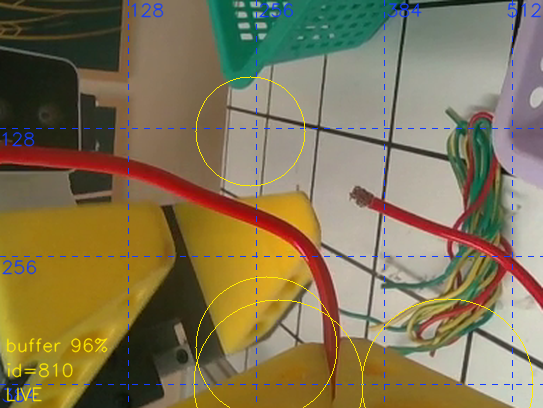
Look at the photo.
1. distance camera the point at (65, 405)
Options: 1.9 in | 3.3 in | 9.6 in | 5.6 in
5.6 in
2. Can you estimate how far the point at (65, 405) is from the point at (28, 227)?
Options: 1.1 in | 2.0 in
2.0 in
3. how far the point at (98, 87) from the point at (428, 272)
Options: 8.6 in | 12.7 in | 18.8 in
18.8 in
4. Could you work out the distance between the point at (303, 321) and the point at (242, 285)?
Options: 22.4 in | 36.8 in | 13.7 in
13.7 in
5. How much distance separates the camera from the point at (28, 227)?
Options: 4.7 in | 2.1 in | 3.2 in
4.7 in
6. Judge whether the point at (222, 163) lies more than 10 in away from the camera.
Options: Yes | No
Yes
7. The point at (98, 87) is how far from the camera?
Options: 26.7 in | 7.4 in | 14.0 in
26.7 in
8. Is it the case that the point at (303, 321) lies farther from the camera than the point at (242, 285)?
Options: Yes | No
Yes
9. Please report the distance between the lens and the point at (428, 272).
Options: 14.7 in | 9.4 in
14.7 in
